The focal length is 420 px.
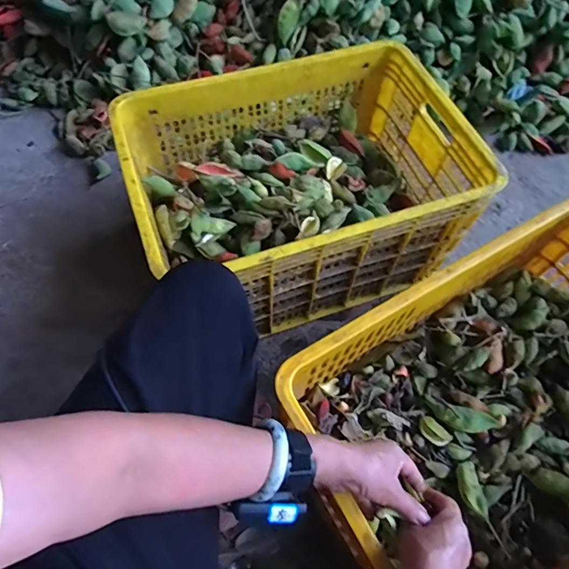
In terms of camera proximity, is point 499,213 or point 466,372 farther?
point 499,213

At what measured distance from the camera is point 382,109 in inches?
38.35

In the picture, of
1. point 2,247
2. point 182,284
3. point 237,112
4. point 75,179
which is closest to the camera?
point 182,284

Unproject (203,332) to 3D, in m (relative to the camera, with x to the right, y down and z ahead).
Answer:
(-0.084, 0.050, 0.440)

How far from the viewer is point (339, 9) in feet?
3.674

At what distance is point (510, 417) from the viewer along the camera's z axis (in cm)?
67.9

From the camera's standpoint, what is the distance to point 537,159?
1.145 metres

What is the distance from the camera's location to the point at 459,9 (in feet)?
3.722

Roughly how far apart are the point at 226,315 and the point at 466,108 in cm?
108.4

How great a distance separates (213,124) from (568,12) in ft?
3.416

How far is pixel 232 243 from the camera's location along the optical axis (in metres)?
0.763

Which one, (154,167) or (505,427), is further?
(154,167)

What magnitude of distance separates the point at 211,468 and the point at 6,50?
1.346m

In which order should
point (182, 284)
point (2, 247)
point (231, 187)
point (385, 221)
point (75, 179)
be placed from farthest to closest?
point (75, 179) → point (2, 247) → point (231, 187) → point (385, 221) → point (182, 284)

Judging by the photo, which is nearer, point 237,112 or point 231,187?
point 231,187

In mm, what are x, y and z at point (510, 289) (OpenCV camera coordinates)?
(409, 9, 766)

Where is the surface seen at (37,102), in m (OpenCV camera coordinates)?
(-0.677, -0.499, 1.158)

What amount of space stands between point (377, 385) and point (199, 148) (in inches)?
23.59

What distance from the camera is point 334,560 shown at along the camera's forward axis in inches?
27.21

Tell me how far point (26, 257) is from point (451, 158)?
0.942 metres

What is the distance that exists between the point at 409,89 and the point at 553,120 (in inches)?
22.33

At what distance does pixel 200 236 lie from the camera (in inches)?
29.24

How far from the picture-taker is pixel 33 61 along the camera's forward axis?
118.5 cm
